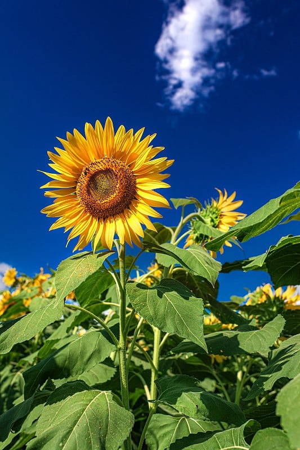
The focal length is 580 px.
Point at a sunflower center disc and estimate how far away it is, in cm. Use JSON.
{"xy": [106, 187], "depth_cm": 88.7}
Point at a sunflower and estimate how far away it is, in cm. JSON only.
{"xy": [106, 185], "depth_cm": 88.4}
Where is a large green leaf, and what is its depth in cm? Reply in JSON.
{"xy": [238, 340], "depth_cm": 86.9}
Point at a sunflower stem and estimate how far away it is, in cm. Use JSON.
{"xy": [155, 364], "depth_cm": 98.9}
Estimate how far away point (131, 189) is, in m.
0.885
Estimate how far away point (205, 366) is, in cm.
125.9
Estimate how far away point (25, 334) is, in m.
0.773
